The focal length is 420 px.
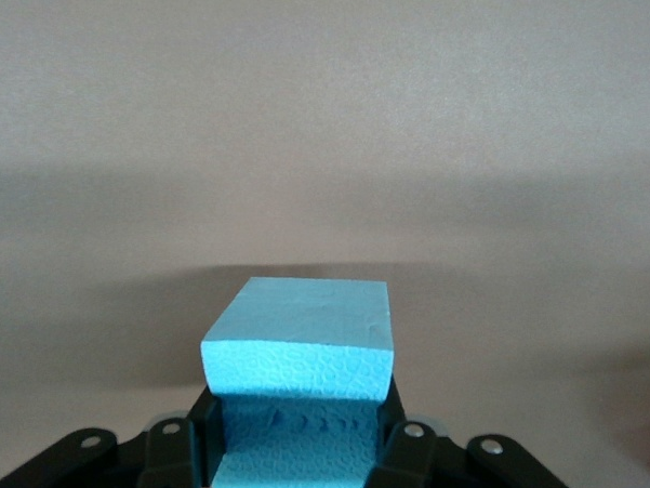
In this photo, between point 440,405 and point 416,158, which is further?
point 440,405

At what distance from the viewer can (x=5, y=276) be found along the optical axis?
0.688 ft

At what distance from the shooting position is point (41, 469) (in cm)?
9.7

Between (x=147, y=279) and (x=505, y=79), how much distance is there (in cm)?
22.3

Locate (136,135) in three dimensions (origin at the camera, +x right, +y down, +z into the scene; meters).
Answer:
(-0.092, -0.053, 0.205)

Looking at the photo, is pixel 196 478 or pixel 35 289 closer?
pixel 196 478

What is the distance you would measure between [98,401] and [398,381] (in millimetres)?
175

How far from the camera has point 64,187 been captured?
20.5cm

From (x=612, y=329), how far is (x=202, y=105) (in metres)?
0.299

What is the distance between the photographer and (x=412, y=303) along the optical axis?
0.253 m

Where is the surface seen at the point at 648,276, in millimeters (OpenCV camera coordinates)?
(220, 22, 279)

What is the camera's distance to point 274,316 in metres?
0.147

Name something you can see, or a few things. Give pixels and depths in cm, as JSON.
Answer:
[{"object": "block", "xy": [300, 339], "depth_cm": 13.1}]

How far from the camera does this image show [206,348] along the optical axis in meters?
0.129

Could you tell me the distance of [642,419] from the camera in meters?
0.309

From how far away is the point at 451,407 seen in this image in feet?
0.905

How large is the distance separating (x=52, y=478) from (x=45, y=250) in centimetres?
15.0

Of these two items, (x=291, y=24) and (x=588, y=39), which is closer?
(x=291, y=24)
